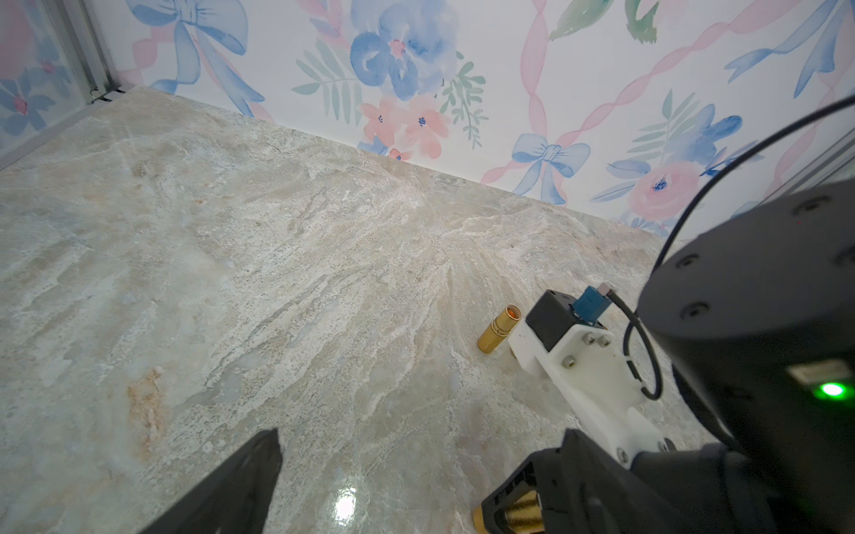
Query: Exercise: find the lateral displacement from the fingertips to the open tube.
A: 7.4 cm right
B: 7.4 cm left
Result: A
